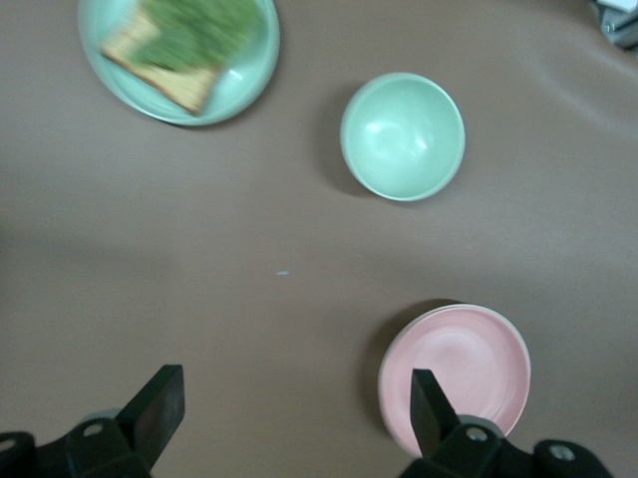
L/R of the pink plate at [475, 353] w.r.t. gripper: right
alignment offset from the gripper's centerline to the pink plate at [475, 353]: right: 0.208 meters and down: 0.109 meters
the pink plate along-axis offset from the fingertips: 0.326 meters
